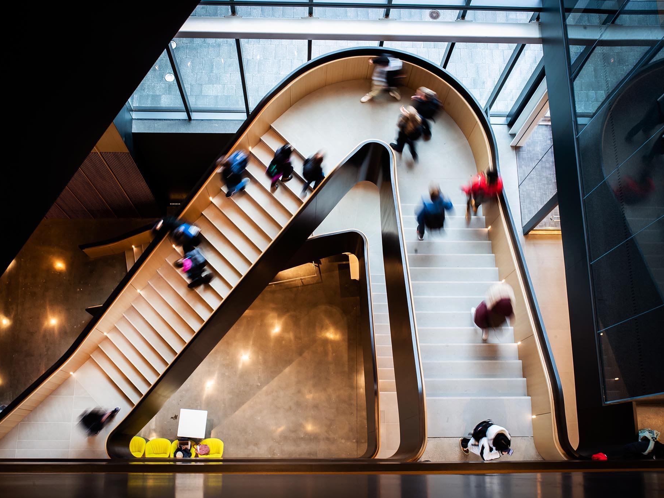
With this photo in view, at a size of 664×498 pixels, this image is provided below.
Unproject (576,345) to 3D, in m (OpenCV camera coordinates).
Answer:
(4.01, 1.59, 7.53)

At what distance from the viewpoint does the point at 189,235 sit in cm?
912

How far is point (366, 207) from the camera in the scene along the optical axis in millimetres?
11183

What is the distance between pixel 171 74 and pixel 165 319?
19.4 feet

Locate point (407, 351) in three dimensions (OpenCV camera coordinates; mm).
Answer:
(949, 1297, 5757)

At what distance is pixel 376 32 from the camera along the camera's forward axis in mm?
10114

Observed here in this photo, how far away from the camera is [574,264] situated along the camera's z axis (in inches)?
304

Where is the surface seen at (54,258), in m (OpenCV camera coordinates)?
(-9.21, 0.31, 15.01)

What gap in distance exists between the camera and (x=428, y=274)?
815 centimetres

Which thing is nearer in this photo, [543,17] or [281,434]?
[543,17]

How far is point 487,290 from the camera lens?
7934 mm

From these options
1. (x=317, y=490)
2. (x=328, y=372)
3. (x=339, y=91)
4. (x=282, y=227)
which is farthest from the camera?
(x=328, y=372)

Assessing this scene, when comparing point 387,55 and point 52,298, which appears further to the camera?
point 52,298

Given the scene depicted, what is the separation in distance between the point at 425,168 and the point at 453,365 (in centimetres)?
470

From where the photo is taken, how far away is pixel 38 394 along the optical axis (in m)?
8.68

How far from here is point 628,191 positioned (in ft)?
21.4

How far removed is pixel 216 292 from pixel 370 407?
3.88 metres

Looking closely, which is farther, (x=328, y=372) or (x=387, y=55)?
(x=328, y=372)

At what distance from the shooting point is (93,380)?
923 centimetres

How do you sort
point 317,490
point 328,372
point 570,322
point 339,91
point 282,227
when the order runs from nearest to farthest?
1. point 317,490
2. point 570,322
3. point 282,227
4. point 339,91
5. point 328,372

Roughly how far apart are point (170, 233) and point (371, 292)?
14.8ft

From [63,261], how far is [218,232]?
8.38 metres

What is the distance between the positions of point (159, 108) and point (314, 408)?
905 cm
